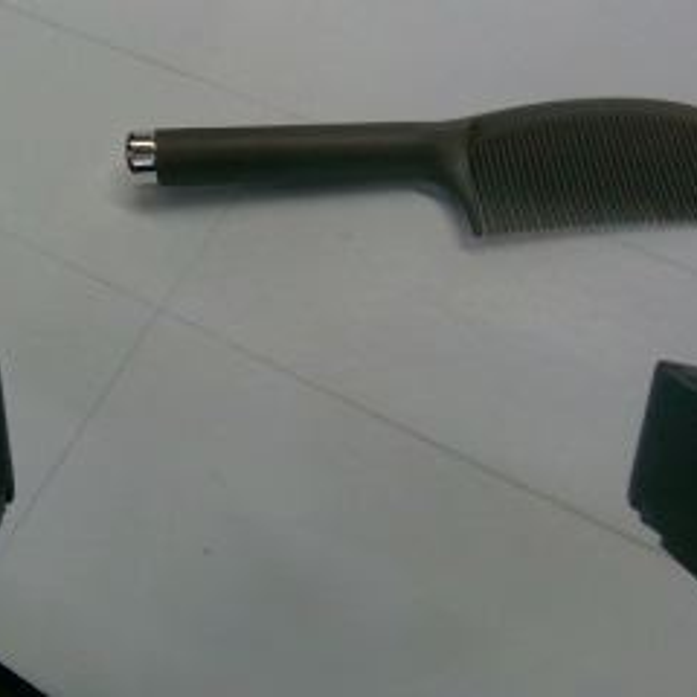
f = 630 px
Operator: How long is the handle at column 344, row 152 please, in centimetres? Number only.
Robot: 10.4
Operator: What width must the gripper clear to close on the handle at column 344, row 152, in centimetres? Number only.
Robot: 1.8
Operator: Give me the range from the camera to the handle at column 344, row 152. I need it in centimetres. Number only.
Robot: 21.1
